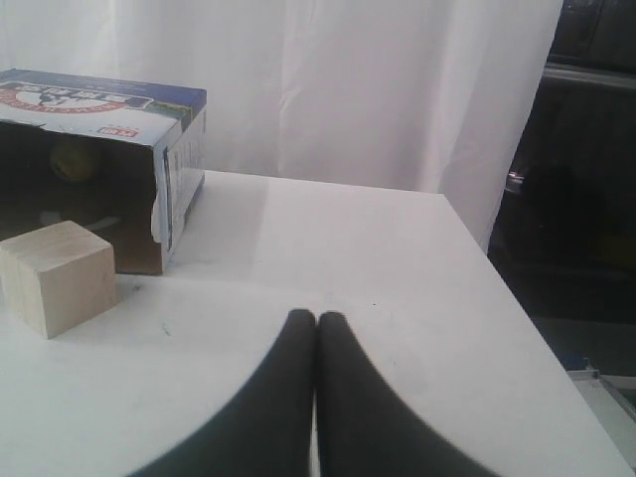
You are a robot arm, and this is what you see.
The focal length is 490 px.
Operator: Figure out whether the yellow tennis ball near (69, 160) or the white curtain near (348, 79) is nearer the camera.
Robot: The yellow tennis ball.
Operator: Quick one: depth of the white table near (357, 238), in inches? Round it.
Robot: 23 in.
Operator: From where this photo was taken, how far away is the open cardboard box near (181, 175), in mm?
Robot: 515 mm.
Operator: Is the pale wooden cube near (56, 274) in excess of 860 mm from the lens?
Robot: No.
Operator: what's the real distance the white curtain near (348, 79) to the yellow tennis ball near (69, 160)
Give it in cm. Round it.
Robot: 42 cm.
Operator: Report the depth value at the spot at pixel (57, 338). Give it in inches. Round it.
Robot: 15 in.
